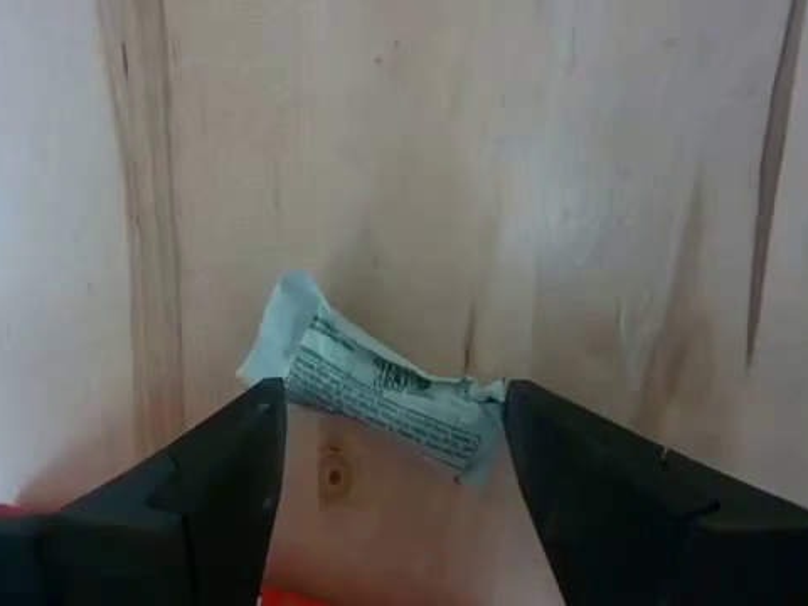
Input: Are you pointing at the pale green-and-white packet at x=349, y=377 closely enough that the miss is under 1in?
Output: yes
